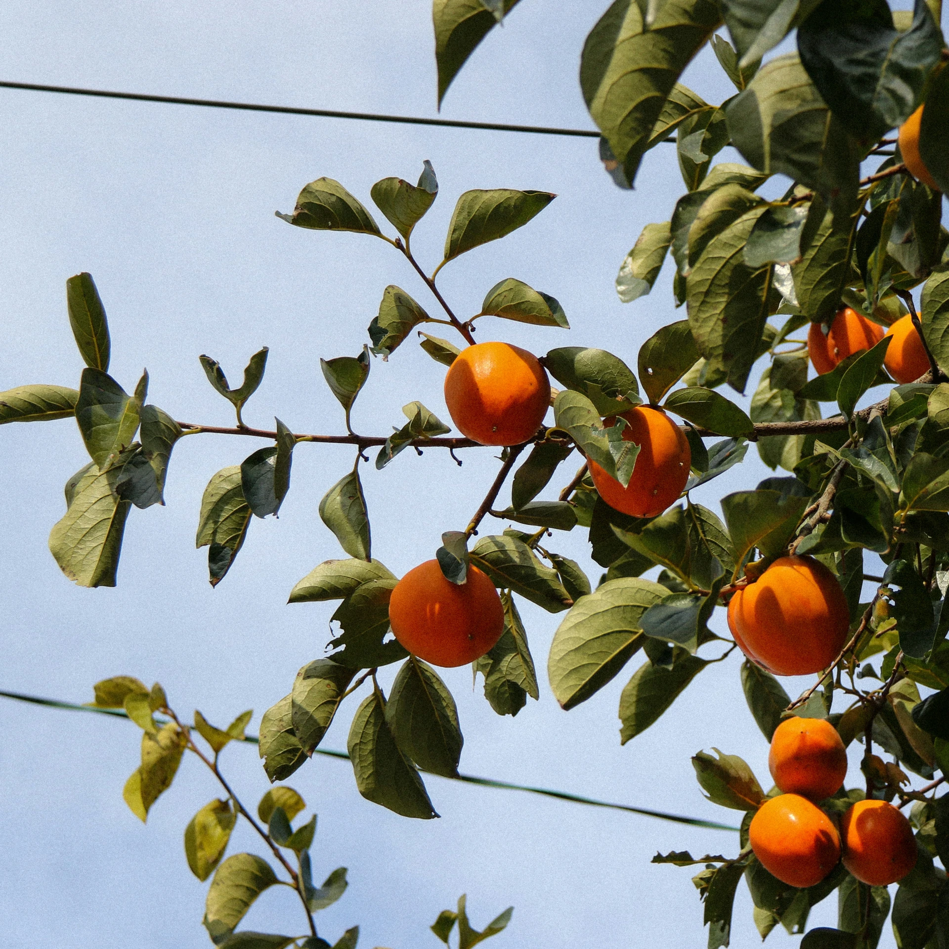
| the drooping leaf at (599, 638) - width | 46 mm |
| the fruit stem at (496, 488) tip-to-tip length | 71 mm |
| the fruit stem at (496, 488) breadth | 6 mm |
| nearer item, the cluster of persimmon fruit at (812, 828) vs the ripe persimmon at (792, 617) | the ripe persimmon |
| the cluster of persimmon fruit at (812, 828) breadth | 118 mm |
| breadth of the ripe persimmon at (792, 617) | 66 mm |
